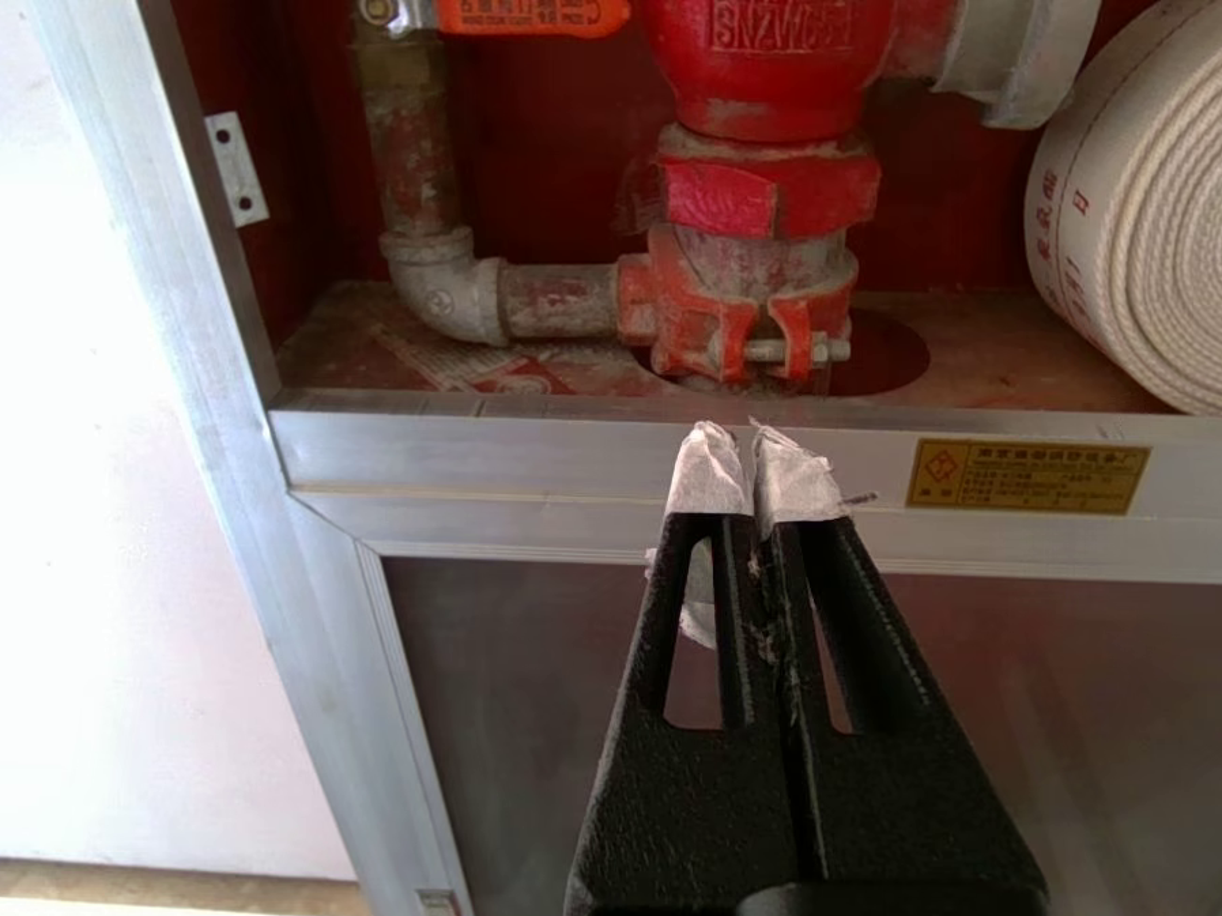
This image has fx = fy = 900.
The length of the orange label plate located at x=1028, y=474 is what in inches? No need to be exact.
4 inches
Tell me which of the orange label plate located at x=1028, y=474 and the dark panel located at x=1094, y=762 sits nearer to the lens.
the orange label plate
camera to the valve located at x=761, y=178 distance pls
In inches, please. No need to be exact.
14 inches
